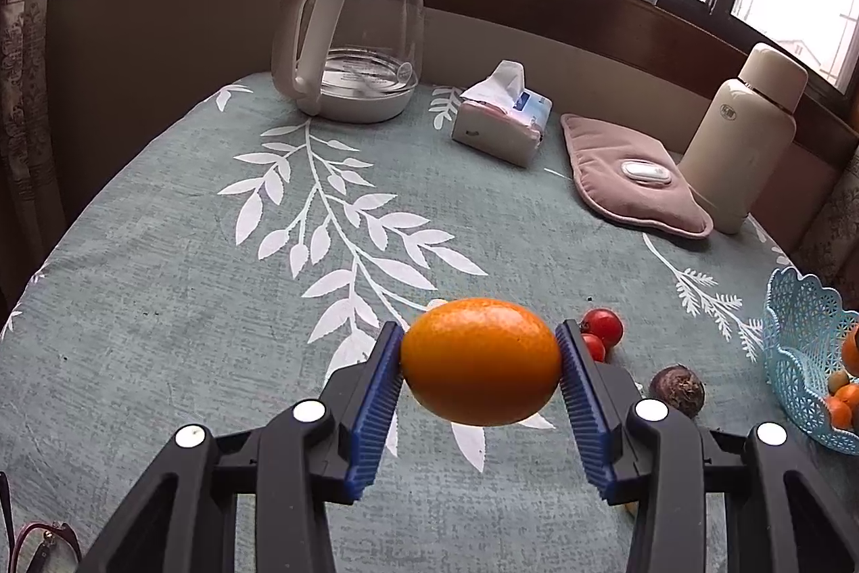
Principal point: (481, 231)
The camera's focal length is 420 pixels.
What would the coordinates of the tissue pack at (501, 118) be in the camera's reference frame (x right, y forward, z up), in mm?
=> (23, 432, 112)
